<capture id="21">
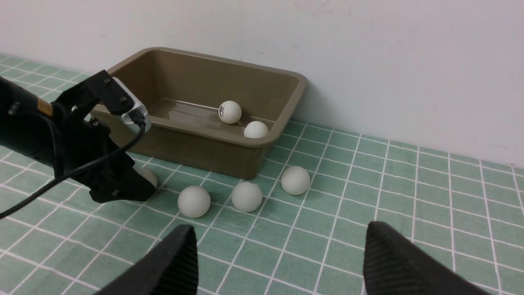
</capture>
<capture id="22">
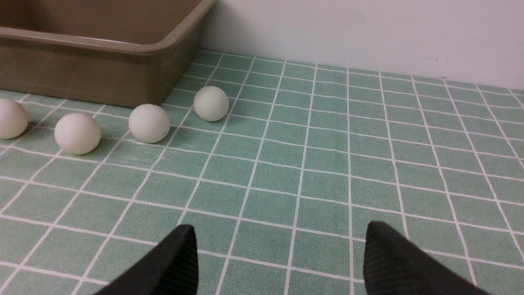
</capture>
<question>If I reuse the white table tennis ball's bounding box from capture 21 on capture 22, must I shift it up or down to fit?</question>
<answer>up</answer>
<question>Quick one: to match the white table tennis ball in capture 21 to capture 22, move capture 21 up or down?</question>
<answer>up</answer>
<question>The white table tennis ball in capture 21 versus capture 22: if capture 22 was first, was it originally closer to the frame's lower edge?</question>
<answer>no</answer>
